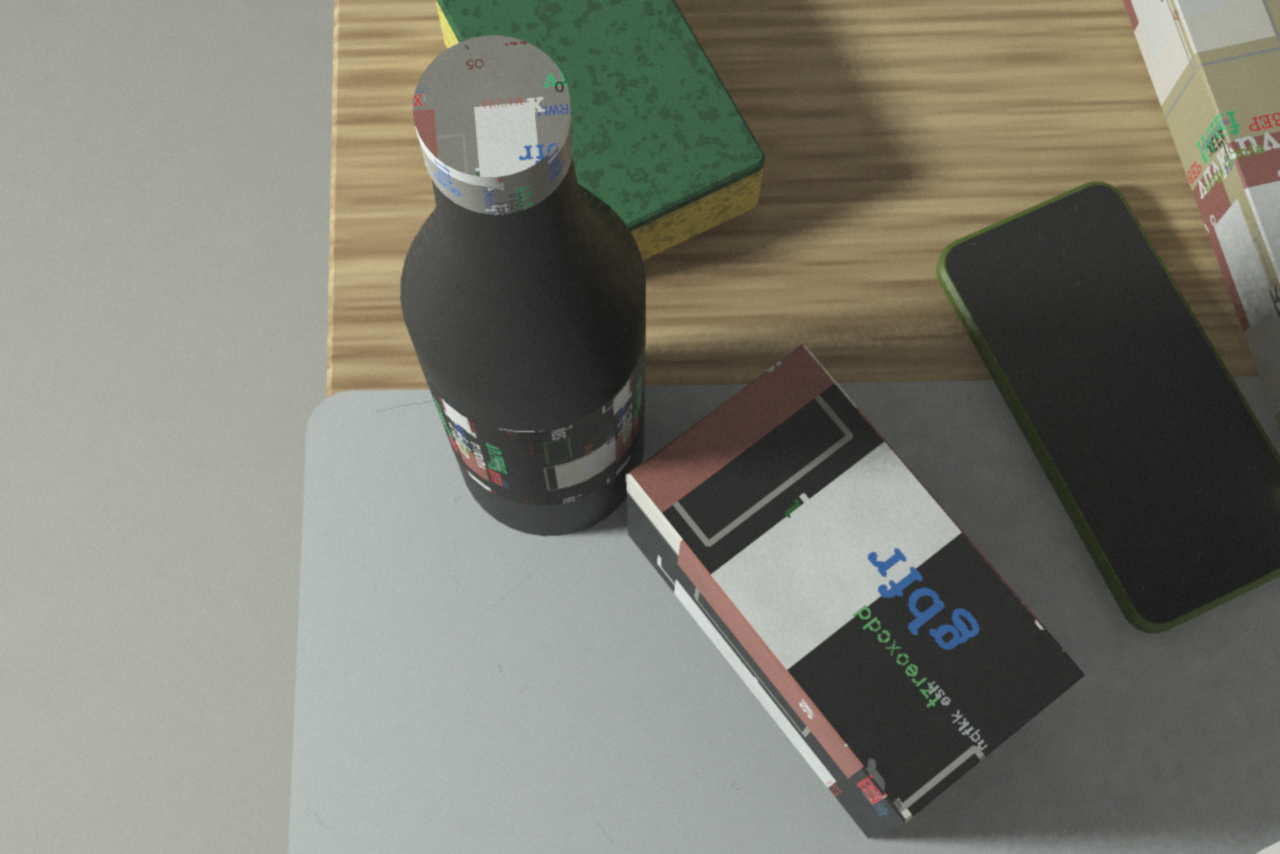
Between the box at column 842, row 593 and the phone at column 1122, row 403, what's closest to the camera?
box
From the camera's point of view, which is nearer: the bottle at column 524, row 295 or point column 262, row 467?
bottle at column 524, row 295
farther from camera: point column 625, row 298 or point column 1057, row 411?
point column 1057, row 411
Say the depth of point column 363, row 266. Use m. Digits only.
0.558
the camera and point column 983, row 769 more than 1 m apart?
no
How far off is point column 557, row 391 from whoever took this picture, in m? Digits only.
0.397
